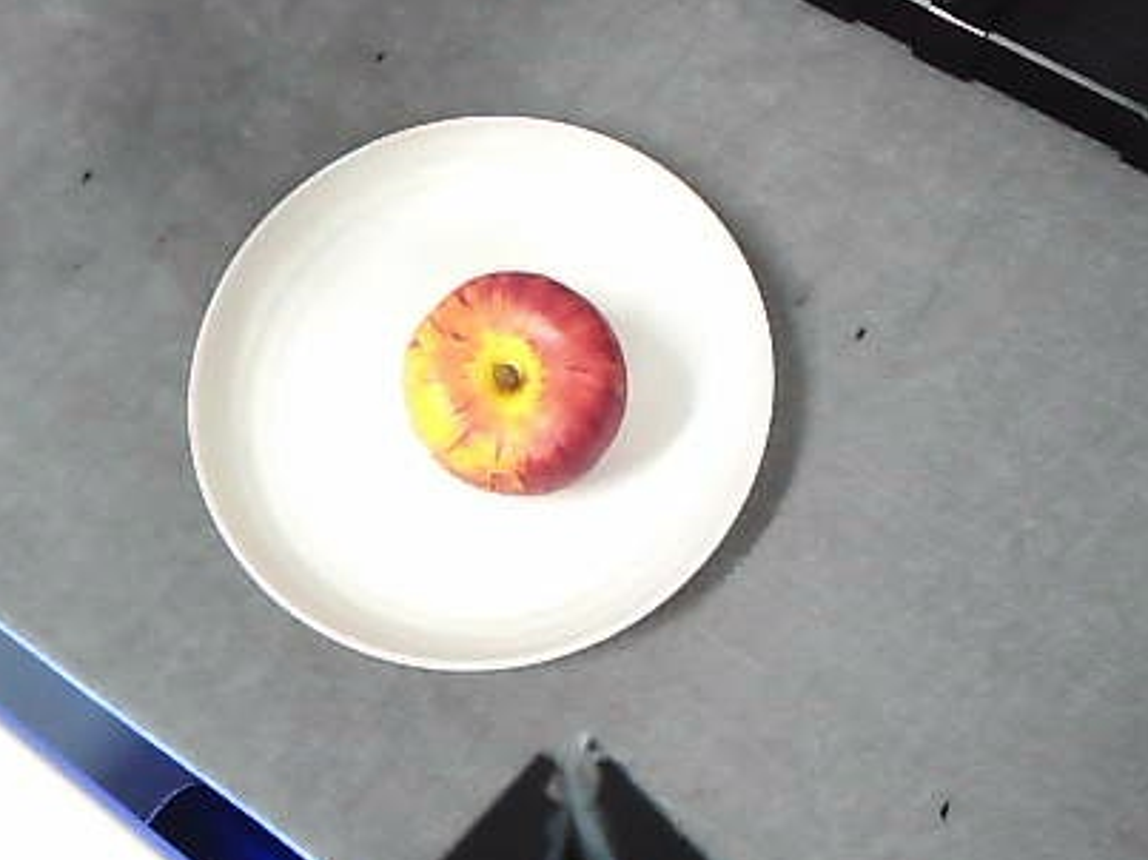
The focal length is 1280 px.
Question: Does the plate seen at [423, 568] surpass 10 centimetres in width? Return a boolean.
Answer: true

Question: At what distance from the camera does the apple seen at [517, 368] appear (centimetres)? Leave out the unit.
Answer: 39.6

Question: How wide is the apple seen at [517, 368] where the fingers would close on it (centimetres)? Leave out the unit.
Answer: 6.9

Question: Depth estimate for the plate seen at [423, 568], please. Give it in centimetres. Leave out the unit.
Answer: 43.5

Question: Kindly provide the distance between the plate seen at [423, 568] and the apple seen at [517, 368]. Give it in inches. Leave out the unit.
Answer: 3.2

